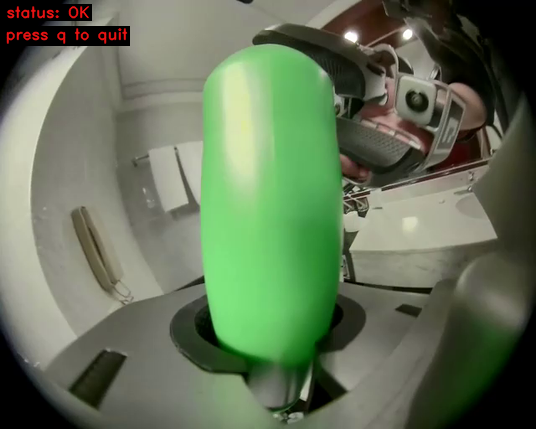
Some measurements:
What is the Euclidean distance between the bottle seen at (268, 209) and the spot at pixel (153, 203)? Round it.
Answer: approximately 31 inches
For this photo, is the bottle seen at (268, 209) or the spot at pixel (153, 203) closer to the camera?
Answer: the bottle seen at (268, 209)
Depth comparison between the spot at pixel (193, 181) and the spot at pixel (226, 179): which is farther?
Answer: the spot at pixel (193, 181)
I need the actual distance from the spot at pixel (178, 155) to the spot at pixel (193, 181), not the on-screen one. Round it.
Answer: approximately 7 inches
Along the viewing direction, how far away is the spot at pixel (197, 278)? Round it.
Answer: approximately 24 inches
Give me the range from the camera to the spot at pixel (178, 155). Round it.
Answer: approximately 23 inches
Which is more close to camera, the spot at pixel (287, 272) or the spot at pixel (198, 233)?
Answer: the spot at pixel (287, 272)
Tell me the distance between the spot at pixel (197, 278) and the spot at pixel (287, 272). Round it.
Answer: approximately 31 inches
